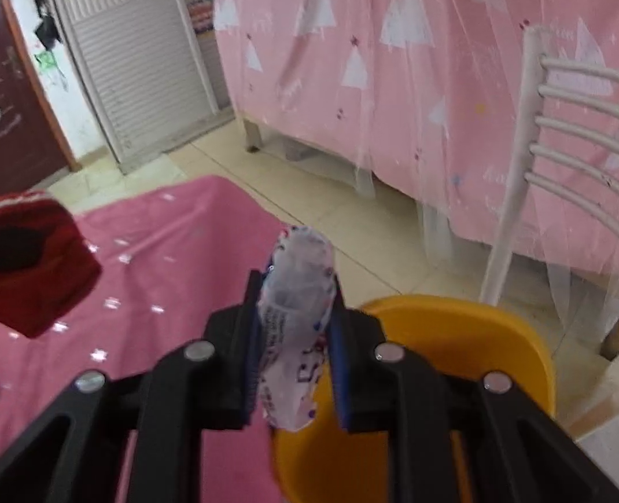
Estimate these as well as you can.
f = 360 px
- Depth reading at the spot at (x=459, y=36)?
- 711 mm
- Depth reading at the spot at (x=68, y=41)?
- 1401 mm
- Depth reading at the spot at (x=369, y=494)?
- 358 mm
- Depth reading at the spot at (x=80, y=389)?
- 64 mm
